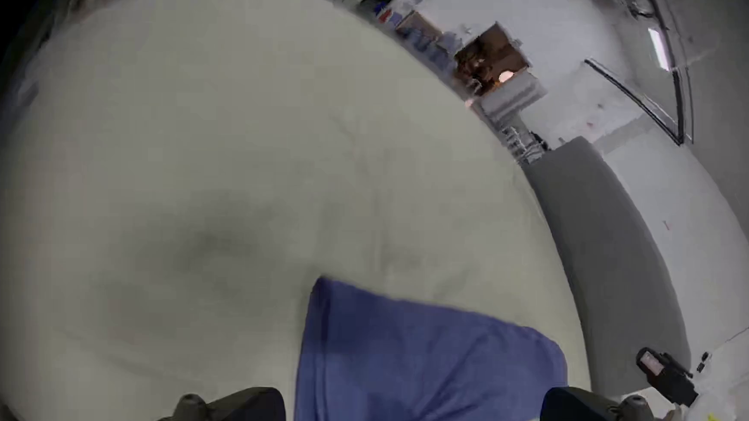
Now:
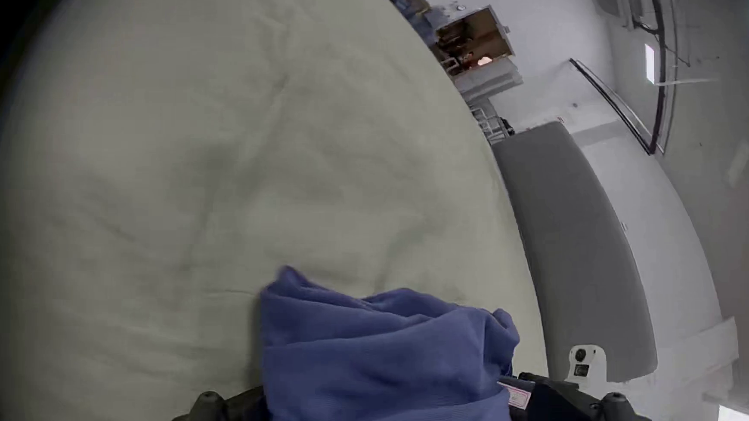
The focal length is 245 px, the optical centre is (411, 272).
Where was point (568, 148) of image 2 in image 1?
[594, 163]
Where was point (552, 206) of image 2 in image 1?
[585, 222]
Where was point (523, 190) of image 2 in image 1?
[557, 210]
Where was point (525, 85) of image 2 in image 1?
[549, 94]
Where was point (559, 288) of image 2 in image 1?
[597, 299]
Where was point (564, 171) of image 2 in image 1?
[593, 187]
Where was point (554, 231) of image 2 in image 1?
[588, 246]
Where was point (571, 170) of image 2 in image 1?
[599, 185]
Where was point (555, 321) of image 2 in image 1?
[595, 330]
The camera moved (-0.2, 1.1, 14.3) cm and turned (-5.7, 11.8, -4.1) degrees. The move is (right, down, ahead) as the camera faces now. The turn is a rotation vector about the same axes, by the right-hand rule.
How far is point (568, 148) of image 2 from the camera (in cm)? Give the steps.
Same point in image 1: (594, 163)
Lens distortion: too large to triangulate
Depth by eye ≈ 107.3 cm
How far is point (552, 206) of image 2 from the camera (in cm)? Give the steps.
Same point in image 1: (585, 222)
Lens distortion: too large to triangulate
Depth by eye ≈ 106.1 cm
